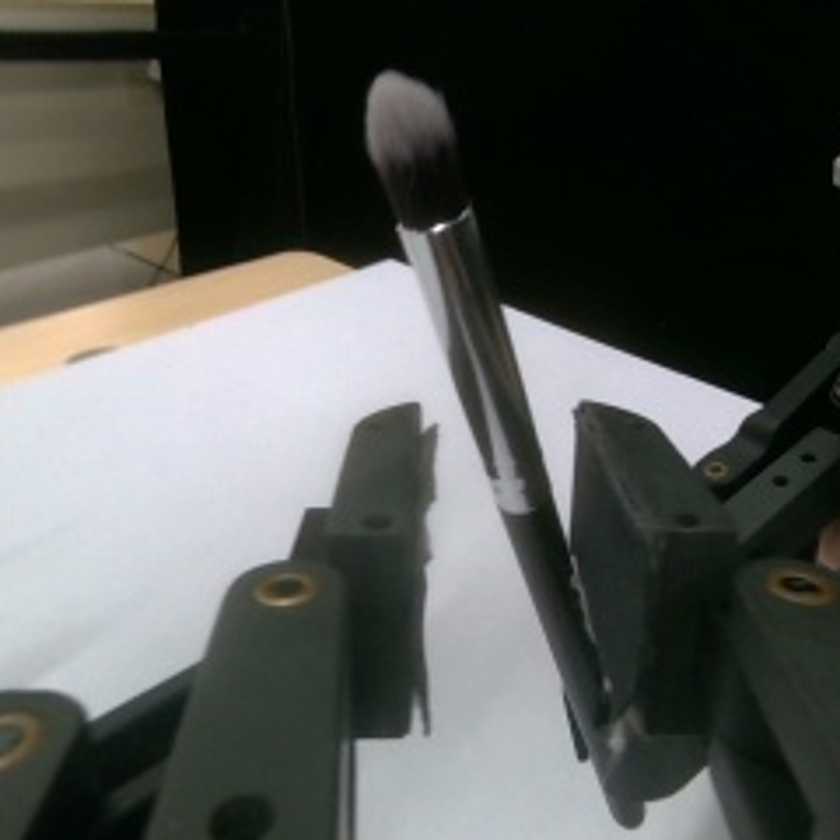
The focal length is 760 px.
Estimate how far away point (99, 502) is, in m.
0.330
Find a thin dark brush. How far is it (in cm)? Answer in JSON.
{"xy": [407, 124], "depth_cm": 6.9}
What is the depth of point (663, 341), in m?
1.057
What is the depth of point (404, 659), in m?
0.076
